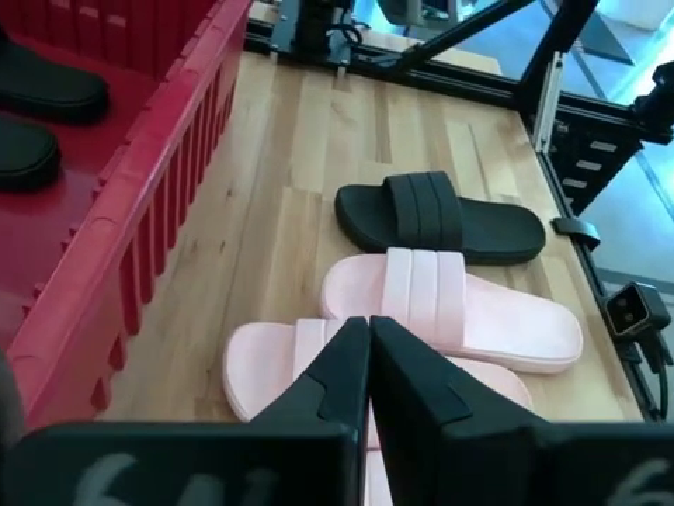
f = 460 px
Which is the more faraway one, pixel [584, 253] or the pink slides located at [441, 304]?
pixel [584, 253]
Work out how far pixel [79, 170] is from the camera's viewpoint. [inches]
roughly 18.0 in
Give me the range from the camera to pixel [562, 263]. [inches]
roughly 21.7 in
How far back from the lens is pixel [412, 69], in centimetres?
roughly 75.3 cm
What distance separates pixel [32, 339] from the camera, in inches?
roughly 5.8 in
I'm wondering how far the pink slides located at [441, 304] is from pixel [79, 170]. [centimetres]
roughly 38.0 cm
